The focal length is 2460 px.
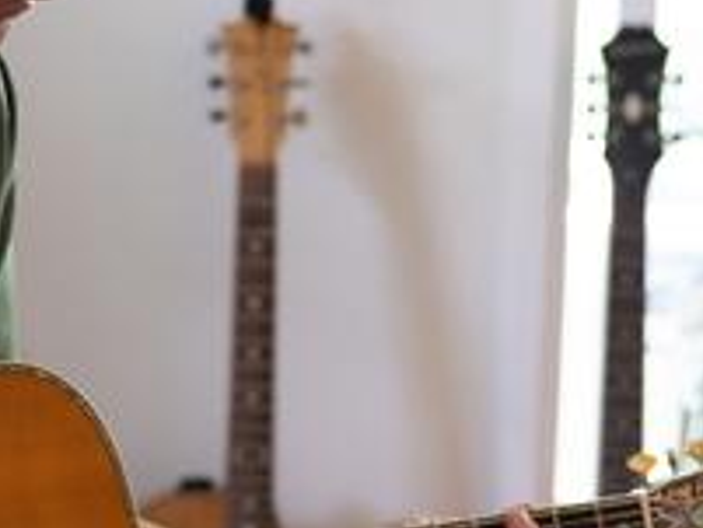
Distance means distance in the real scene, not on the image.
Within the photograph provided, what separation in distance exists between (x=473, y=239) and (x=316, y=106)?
0.24m

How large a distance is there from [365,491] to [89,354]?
367mm

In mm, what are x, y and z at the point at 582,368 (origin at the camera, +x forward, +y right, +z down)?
(2944, 272, 123)

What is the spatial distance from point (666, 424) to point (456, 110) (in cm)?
48

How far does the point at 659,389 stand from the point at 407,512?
13.4 inches

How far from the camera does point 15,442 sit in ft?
4.88

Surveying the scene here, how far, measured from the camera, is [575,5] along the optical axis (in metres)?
2.81

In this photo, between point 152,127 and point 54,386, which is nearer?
point 54,386

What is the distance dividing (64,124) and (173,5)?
0.64ft

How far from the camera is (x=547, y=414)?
290 cm

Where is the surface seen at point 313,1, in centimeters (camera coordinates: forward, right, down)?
(281, -4, -30)

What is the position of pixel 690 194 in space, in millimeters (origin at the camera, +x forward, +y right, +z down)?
(2945, 400, -83)

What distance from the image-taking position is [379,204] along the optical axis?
9.37ft

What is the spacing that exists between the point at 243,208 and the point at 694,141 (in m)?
0.55

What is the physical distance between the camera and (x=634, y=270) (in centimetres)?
269

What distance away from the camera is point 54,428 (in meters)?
1.51

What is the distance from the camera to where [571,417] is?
2951 mm

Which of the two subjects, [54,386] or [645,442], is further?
[645,442]

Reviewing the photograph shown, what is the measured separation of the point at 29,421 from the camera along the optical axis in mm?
1498

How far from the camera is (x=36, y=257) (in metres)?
2.92
